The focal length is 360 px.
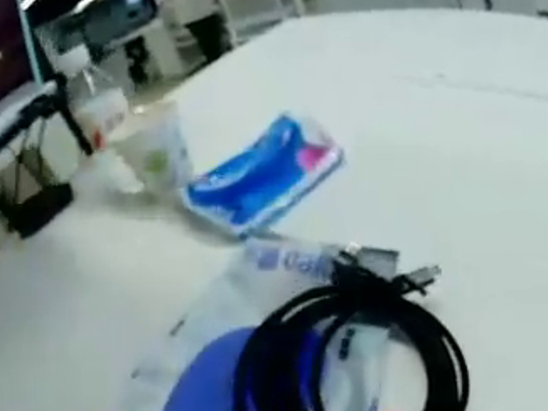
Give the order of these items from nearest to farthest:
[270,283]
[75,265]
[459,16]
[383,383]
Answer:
[383,383] → [270,283] → [75,265] → [459,16]

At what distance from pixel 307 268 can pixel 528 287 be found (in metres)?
0.137

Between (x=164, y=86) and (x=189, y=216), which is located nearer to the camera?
(x=189, y=216)

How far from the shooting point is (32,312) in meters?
0.270

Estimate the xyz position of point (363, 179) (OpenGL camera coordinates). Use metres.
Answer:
(0.073, 0.023, -0.286)

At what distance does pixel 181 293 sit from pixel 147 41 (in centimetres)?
423.6

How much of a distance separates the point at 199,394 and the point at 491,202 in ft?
0.759

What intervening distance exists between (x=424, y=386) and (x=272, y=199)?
0.184 metres

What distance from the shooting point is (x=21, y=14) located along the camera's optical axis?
352 millimetres

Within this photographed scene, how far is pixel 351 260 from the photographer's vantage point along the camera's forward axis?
19.3cm

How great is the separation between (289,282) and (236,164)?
0.174m

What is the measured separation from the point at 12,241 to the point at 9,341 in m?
0.219

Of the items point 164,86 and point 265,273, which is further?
point 164,86

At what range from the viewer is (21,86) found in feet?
1.405

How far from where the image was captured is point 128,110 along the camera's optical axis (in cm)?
35.2

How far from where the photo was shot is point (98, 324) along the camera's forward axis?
23.6 centimetres

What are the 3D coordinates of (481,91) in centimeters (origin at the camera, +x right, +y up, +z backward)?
(24.9, 14.5, -36.4)

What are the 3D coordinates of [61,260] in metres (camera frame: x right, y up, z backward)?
(-0.221, -0.051, -0.323)

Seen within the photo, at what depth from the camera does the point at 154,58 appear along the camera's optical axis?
12.579ft

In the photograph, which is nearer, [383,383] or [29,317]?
[383,383]

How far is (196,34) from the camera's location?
302.9 cm

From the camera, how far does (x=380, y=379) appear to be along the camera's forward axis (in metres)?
0.154

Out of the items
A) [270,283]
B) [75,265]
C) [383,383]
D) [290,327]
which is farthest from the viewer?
[75,265]
